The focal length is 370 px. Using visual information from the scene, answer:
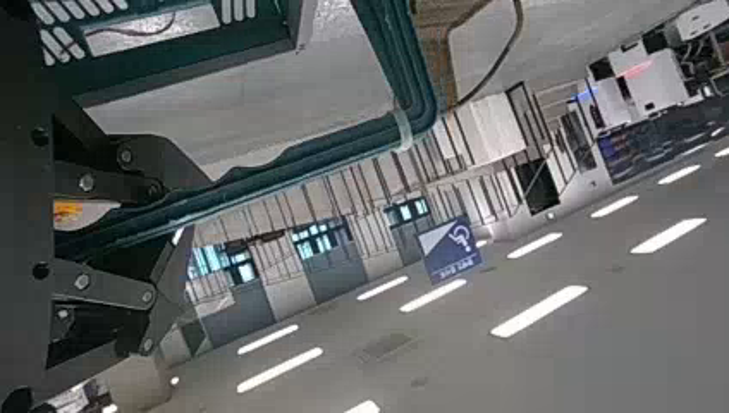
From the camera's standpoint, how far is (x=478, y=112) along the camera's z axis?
4.747 metres

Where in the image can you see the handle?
(370, 129)
